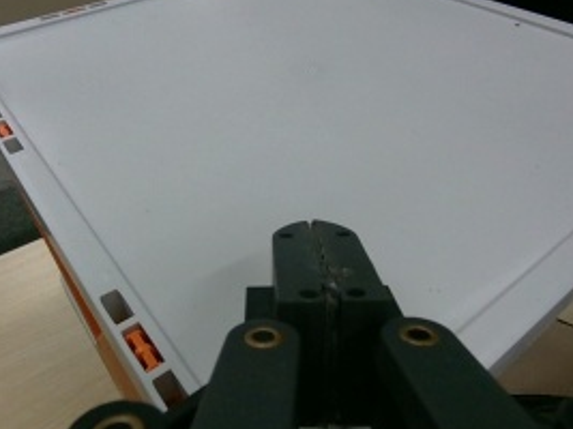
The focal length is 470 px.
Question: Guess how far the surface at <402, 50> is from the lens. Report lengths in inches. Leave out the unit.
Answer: 8.6

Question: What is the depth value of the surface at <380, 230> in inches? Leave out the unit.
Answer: 4.7

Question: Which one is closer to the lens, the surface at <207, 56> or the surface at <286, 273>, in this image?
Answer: surface at <286, 273>

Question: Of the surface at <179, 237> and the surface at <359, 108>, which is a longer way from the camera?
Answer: surface at <359, 108>

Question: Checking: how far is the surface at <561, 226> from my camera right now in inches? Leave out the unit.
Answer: 4.6

